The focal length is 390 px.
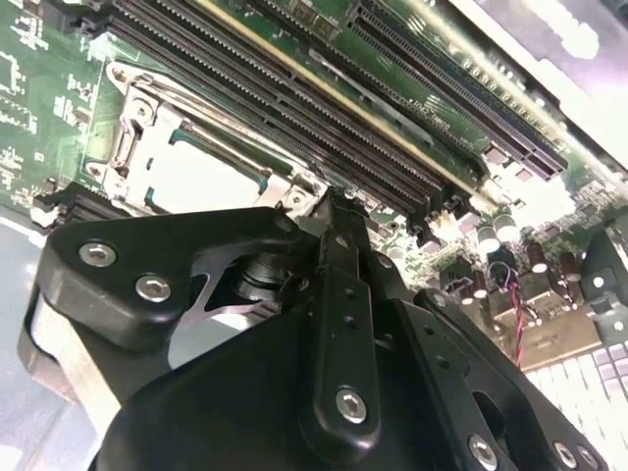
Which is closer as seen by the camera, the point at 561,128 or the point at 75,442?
the point at 561,128

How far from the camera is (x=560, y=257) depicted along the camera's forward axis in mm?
171

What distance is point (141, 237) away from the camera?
80 millimetres

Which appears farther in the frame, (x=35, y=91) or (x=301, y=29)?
(x=35, y=91)

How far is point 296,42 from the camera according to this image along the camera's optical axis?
0.12m

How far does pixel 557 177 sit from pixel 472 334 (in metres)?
0.08

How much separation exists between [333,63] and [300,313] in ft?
0.28

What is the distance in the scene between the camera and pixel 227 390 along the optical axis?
0.205 feet

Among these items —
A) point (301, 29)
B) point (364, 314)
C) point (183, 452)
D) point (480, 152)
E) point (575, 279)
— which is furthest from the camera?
point (575, 279)

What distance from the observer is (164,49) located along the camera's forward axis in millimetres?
131

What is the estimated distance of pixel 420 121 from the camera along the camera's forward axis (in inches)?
5.48

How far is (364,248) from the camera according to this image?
12.7 centimetres

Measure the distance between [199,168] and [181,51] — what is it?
45 millimetres

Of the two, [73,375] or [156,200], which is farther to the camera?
[156,200]

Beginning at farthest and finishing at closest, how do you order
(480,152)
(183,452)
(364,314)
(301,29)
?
(480,152)
(301,29)
(364,314)
(183,452)

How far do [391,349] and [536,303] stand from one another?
120 millimetres

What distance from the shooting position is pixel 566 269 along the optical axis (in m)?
0.17

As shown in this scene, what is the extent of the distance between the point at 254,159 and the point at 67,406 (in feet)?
0.47

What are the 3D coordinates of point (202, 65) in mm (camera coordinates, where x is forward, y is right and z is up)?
(134, -38, 58)

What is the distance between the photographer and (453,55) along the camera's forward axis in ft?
0.40

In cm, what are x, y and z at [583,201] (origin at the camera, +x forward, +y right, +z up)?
(15.2, 10.7, 1.3)

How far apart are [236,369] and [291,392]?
1.0 cm

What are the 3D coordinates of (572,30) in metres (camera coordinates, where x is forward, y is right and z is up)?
(0.052, 0.035, 0.028)
